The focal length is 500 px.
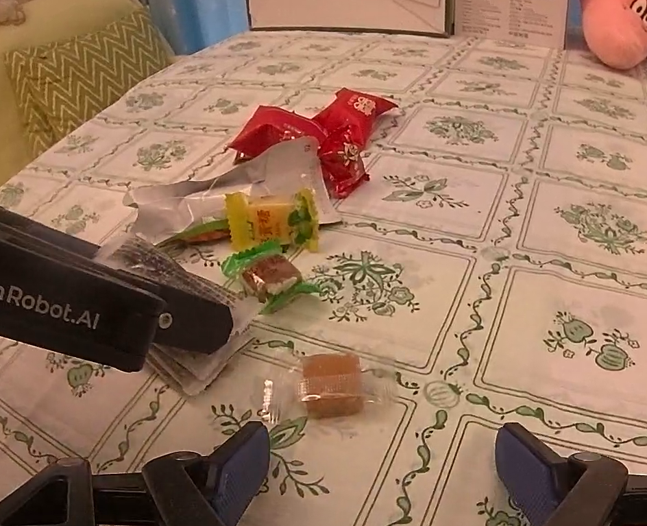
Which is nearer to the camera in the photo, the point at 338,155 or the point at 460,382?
the point at 460,382

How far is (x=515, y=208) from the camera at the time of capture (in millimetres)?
265

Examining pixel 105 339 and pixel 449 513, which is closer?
pixel 105 339

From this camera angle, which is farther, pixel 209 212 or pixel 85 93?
pixel 85 93

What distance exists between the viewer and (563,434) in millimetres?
155

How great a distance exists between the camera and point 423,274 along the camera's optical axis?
0.753 ft

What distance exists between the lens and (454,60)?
0.477 metres

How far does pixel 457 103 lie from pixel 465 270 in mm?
203

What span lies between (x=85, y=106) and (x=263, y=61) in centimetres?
78.2

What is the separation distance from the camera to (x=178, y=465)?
0.089 metres

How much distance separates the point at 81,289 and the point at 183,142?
0.292 metres

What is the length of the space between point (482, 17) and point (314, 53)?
0.204m

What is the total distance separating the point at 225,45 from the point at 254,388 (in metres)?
0.534

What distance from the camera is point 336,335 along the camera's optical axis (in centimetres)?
20.7

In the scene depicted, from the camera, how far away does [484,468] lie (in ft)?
0.495

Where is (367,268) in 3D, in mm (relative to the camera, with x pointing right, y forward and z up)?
(20, 237, -3)

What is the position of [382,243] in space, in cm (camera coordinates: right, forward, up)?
(2.9, 25.2, 0.9)

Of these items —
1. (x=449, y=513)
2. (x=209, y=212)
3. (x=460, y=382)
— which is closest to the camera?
(x=449, y=513)

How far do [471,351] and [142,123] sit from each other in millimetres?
357

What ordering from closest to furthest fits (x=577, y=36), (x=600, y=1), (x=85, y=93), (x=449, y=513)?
(x=449, y=513)
(x=600, y=1)
(x=577, y=36)
(x=85, y=93)

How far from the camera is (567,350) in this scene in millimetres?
184

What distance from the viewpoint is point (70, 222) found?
30.9cm

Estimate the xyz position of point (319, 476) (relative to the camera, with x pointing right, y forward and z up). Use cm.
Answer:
(-0.2, 15.7, -6.9)
